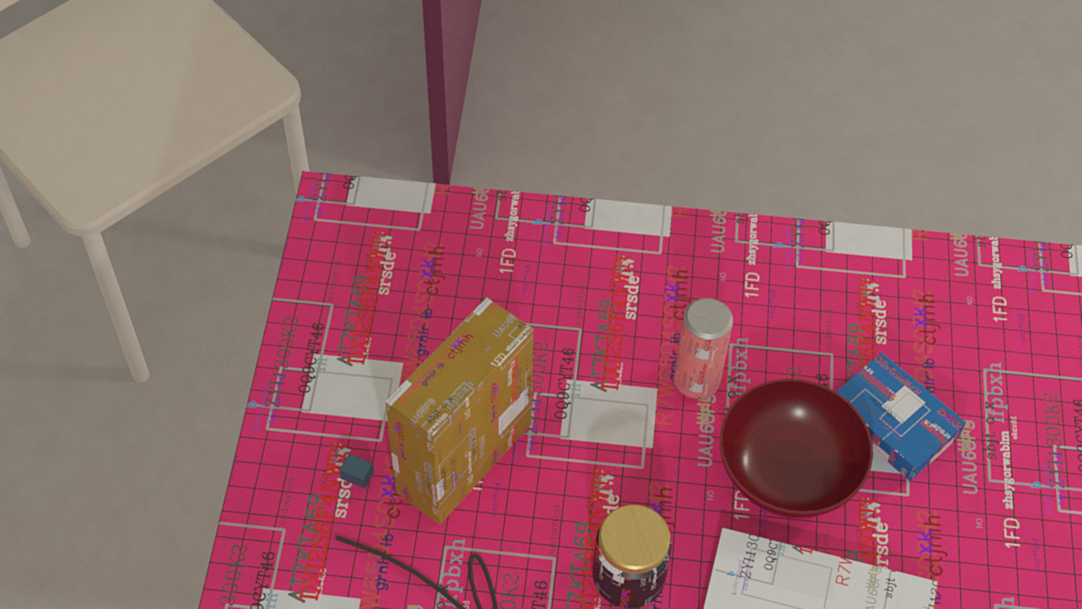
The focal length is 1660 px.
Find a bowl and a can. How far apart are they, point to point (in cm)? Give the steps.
Bowl: at (795, 447), depth ≈ 184.2 cm
Can: at (702, 348), depth ≈ 178.6 cm
Difference in the image plane ≈ 15.6 cm
Depth difference = 184.2 - 178.6 = 5.6 cm
Total distance = √(difference in the image plane² + depth difference²) = √(15.6² + 5.6²) = 16.6 cm
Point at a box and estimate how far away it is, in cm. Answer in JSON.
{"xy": [461, 409], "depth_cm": 164.9}
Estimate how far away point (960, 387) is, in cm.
189.4
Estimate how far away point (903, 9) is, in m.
3.390
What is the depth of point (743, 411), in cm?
183.3
